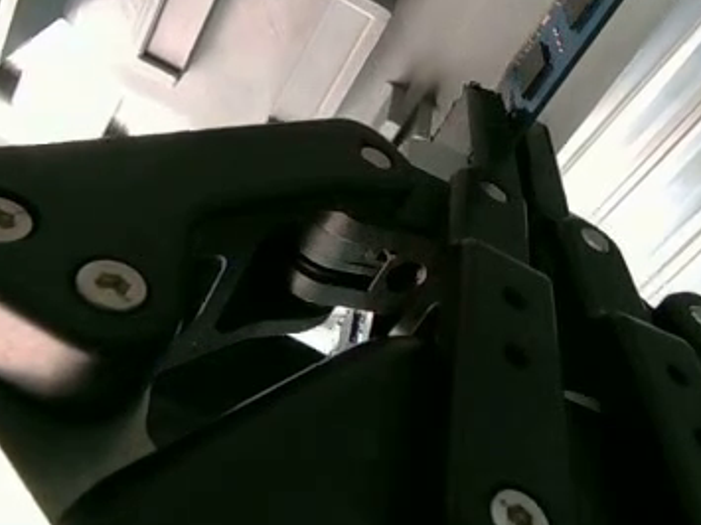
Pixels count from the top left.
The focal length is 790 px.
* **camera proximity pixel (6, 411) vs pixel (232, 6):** Pixel (6, 411)
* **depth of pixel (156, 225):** 8.8 cm
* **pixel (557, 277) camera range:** 11.8 cm
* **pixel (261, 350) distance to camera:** 11.1 cm
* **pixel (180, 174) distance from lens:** 9.6 cm
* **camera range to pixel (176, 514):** 6.4 cm
